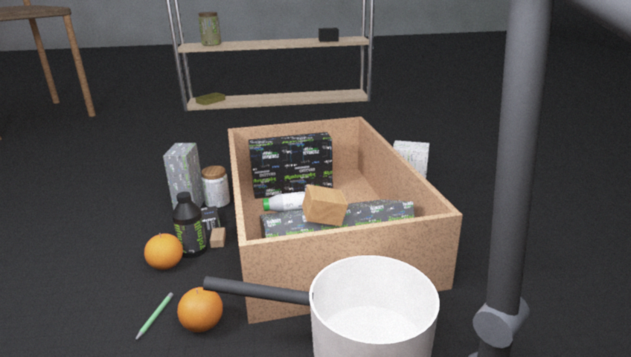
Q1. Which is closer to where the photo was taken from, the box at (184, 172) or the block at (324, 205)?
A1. the block

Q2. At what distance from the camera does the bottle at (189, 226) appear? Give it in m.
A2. 0.927 meters

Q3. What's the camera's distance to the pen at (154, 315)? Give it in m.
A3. 0.792 meters

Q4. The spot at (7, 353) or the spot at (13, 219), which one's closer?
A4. the spot at (7, 353)

